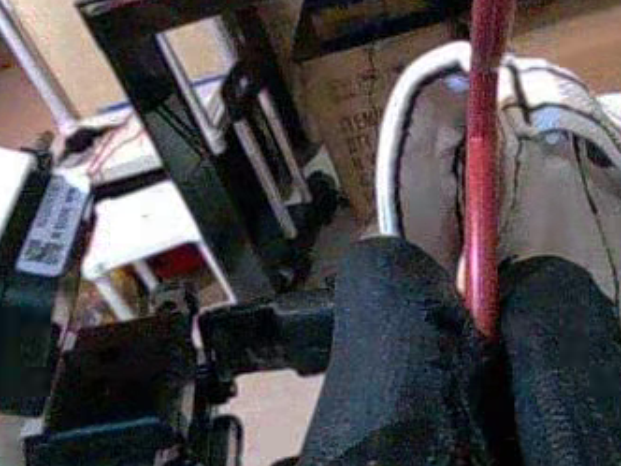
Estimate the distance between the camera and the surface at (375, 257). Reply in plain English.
The surface at (375, 257) sits 8.6 centimeters from the camera.
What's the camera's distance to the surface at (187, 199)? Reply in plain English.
From the viewpoint of this photo, the surface at (187, 199) is 120.0 centimeters away.
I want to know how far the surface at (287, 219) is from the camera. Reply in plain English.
From where the picture was taken, the surface at (287, 219) is about 138.0 centimeters away.
